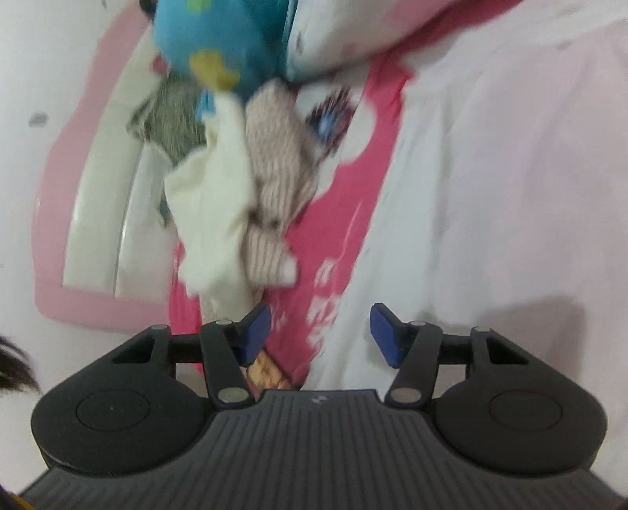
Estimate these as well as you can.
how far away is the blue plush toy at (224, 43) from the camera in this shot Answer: The depth is 35.8 cm.
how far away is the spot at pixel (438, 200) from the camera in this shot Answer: The depth is 23.8 cm.
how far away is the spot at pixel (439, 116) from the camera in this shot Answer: The depth is 25.2 cm.
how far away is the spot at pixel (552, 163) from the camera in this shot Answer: The depth is 15.4 cm.
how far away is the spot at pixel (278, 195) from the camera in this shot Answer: The depth is 39.7 cm.
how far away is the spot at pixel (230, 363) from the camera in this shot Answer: The depth is 7.0 cm.
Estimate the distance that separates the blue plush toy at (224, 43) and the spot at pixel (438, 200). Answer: My estimate is 39.4 cm.
